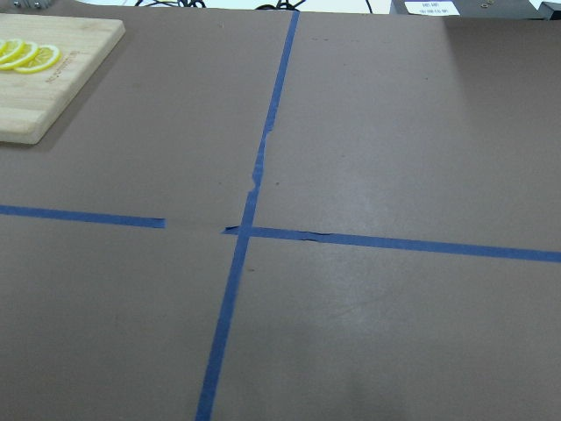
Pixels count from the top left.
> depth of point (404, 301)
306 mm
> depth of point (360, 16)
582 mm
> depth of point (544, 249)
332 mm
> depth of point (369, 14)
581 mm
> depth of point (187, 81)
493 mm
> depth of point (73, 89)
470 mm
